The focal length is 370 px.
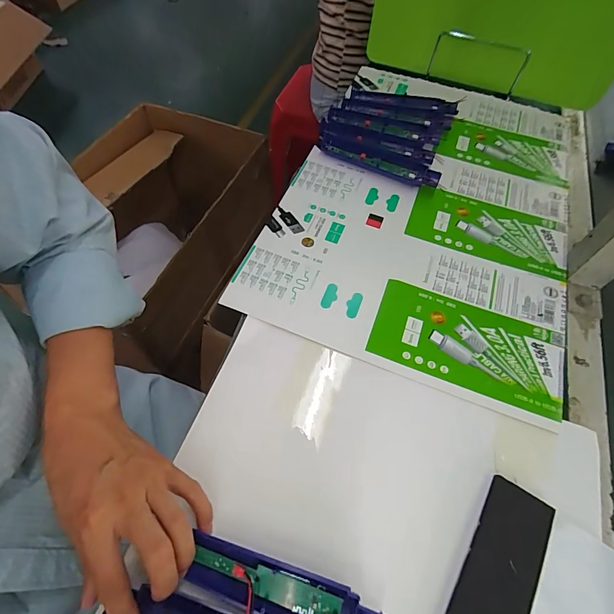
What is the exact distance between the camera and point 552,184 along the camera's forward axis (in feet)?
1.859

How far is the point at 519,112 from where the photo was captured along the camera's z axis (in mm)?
647

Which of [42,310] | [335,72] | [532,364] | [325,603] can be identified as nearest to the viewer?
[325,603]

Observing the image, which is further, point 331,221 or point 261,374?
point 331,221

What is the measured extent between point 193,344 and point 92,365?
1.748ft

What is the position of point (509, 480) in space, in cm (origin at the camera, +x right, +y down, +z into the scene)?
(18.3, 15.7, 33.9)

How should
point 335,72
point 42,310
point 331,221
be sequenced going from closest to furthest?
point 42,310 < point 331,221 < point 335,72

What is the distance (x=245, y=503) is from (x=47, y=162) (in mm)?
331

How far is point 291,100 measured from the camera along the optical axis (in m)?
1.068

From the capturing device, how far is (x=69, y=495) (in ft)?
0.857

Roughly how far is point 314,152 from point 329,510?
462 millimetres

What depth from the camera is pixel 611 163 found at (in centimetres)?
61.3

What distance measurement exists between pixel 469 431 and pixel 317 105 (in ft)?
3.071

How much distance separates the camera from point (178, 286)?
31.60 inches

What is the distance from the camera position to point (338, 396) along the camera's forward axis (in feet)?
1.227

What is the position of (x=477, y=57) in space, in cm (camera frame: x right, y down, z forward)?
(31.0, -45.4, 67.6)

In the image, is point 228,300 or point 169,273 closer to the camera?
point 228,300

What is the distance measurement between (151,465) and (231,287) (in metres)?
0.194

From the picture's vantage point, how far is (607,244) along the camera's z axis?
41.2 cm

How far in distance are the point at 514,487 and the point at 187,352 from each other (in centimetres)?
67.2

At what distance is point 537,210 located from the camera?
526 mm

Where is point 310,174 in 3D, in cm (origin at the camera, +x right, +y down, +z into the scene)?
(0.5, -18.8, 52.6)
